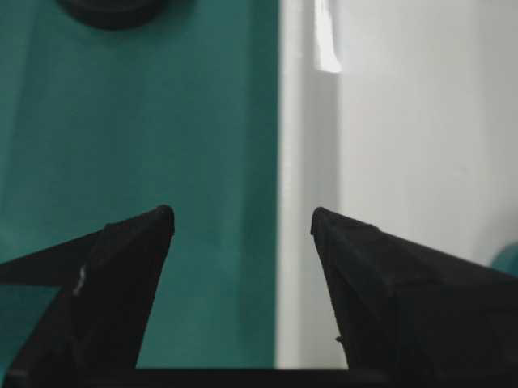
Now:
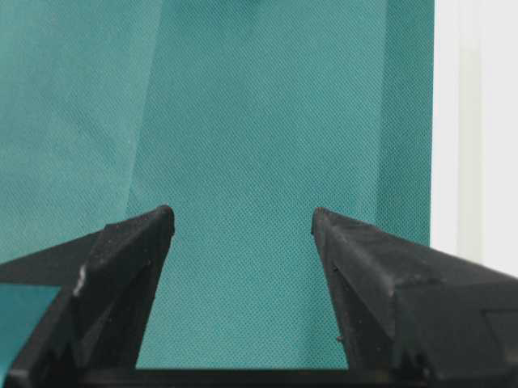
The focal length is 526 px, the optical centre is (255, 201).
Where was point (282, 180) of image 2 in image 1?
hidden
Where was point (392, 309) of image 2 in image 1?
on the gripper
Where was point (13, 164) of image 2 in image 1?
out of view
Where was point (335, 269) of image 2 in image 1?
on the gripper
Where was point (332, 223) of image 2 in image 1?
on the gripper
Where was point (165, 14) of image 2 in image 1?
[33, 58]
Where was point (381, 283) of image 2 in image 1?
on the gripper
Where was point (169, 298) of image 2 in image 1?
hidden
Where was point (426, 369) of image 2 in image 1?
on the gripper
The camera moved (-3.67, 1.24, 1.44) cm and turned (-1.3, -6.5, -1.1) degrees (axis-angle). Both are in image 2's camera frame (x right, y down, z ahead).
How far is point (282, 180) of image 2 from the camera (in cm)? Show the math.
In image 1: hidden, so can't triangulate
Estimated depth ≈ 25.6 cm
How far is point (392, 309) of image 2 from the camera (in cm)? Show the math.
In image 1: it moves with the camera, so can't triangulate
Estimated depth ≈ 9.6 cm
